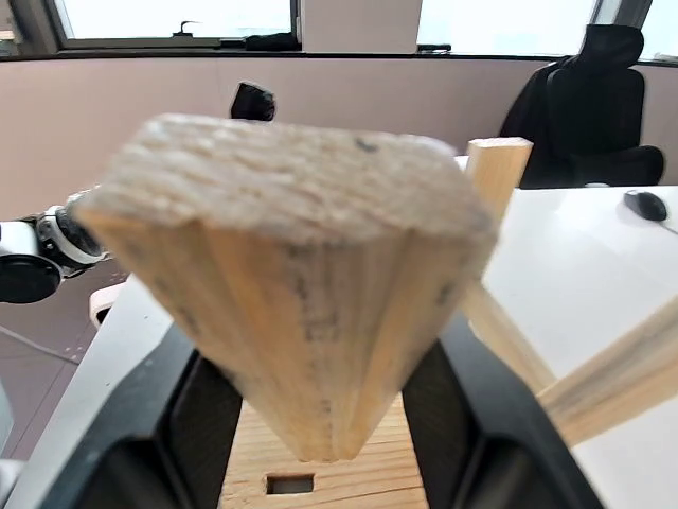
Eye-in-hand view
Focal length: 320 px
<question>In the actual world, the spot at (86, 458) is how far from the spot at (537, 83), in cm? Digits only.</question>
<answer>162.2</answer>
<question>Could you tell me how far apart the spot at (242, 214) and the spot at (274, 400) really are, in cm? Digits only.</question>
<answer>5.0</answer>
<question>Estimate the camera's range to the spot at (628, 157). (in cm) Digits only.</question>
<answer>119.0</answer>
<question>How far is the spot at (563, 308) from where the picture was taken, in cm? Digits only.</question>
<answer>43.5</answer>
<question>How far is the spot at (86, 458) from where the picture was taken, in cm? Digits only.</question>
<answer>4.9</answer>
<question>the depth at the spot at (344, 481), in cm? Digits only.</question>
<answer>24.4</answer>
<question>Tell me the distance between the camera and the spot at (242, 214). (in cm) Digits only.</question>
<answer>4.4</answer>
